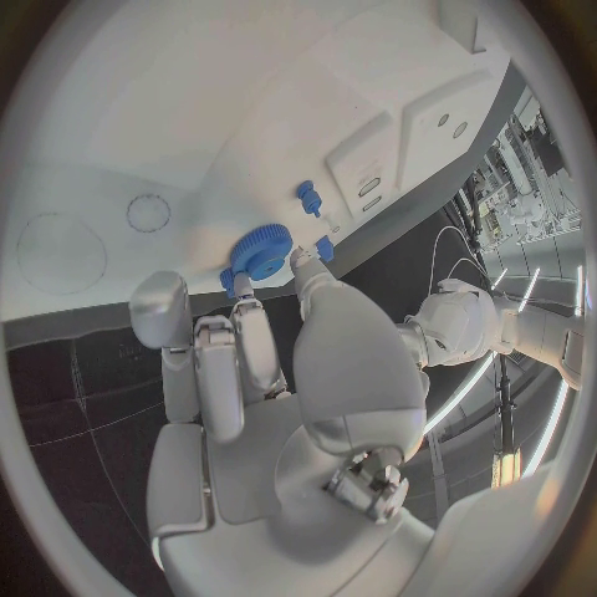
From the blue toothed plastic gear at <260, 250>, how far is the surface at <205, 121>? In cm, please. approx. 9.6 centimetres
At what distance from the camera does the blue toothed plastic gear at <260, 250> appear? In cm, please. approx. 13.6 centimetres
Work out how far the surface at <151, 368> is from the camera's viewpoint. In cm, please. approx. 45.5 centimetres
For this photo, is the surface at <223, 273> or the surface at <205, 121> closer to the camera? the surface at <205, 121>
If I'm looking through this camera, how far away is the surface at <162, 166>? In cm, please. approx. 4.6 centimetres
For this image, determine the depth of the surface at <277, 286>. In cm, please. approx. 32.1 centimetres
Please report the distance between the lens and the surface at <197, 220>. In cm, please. approx. 8.9 centimetres
